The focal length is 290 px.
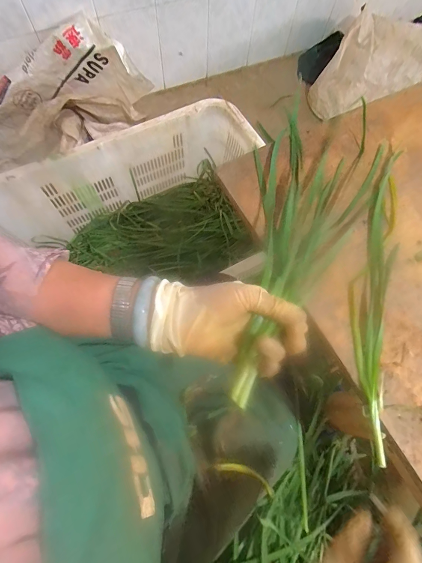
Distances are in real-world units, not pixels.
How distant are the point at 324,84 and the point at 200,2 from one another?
22.78 inches

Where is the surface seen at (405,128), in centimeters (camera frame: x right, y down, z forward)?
(28.5, -22.3, 43.0)

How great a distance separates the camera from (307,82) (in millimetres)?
1470

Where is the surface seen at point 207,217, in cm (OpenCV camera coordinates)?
(-1.0, -19.6, 89.6)

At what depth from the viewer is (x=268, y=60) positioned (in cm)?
135.5

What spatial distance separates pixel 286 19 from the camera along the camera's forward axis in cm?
124.0

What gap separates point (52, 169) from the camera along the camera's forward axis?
695 millimetres

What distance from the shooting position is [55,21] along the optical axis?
93.9 centimetres

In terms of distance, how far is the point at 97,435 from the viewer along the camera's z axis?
20.2 cm

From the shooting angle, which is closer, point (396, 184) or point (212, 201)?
point (396, 184)

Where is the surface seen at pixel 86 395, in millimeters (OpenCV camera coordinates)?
(-92, 85, 219)

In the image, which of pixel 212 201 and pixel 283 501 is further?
pixel 212 201

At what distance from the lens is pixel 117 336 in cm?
29.1

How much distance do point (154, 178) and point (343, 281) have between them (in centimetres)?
73.7

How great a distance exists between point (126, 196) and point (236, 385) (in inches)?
31.11

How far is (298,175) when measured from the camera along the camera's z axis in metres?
0.393

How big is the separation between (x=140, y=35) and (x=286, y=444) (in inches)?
52.46

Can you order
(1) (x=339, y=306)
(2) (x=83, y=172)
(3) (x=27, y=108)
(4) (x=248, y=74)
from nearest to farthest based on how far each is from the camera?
1. (1) (x=339, y=306)
2. (2) (x=83, y=172)
3. (3) (x=27, y=108)
4. (4) (x=248, y=74)

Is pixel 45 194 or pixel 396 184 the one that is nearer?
pixel 396 184

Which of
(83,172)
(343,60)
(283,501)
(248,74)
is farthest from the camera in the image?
(248,74)

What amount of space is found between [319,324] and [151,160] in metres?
0.717

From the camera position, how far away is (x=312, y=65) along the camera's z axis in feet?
4.779

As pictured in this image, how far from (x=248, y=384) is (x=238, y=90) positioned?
1474mm
